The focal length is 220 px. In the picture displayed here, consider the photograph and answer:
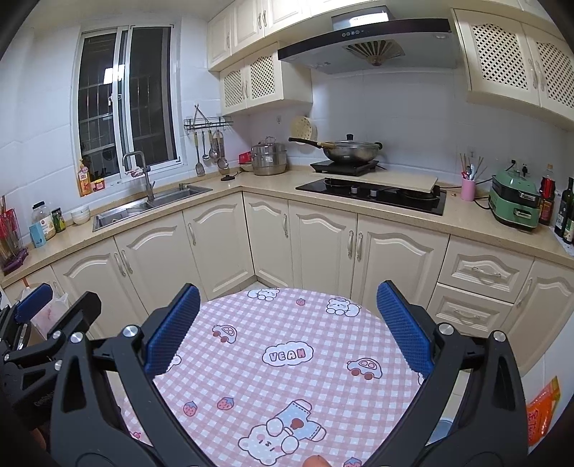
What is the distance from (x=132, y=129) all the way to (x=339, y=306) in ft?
5.990

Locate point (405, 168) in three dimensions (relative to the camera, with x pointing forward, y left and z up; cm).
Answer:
(120.4, -72.4, 32.6)

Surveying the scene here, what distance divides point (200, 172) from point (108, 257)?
43.36 inches

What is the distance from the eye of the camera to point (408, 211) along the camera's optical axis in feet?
2.600

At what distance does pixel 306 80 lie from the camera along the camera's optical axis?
1376 millimetres

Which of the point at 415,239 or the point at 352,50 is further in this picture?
the point at 352,50

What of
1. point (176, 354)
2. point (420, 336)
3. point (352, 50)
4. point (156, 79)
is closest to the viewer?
point (420, 336)

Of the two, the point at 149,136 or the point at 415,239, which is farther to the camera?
the point at 149,136

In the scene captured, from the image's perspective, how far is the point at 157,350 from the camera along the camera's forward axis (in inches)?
2.49

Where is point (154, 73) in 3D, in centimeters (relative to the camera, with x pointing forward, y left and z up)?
(125.7, 110.1, 121.2)

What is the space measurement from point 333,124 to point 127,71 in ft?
5.546

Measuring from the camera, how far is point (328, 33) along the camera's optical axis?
73.8 cm

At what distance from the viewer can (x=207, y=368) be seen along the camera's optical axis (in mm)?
338

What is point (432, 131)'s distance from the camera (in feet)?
3.280

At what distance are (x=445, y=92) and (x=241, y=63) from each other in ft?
4.814

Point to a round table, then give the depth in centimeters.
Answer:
(287, 359), 36.1 centimeters

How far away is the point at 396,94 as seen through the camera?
1.059 metres

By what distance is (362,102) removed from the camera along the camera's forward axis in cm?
123.2
